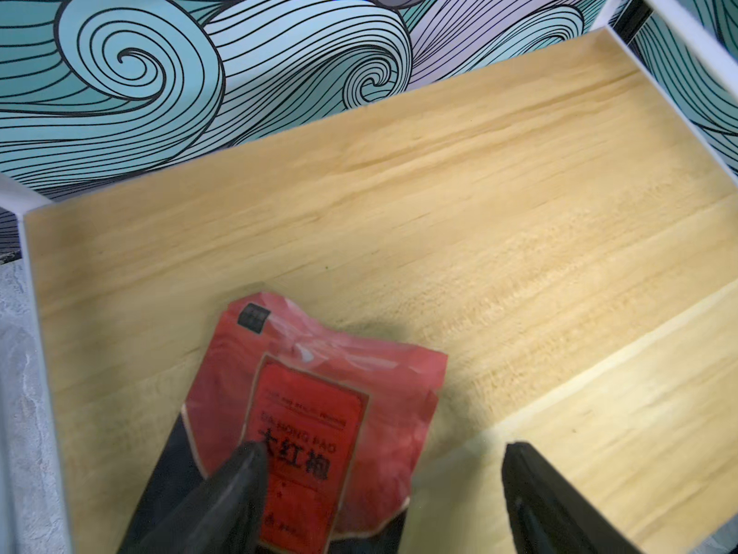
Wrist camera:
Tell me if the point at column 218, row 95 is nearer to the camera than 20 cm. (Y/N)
N
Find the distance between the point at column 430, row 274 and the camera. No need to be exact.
The depth is 12 cm.
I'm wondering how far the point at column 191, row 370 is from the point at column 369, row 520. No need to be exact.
~7 cm
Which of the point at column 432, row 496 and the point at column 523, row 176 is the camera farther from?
The point at column 523, row 176 is the more distant one.
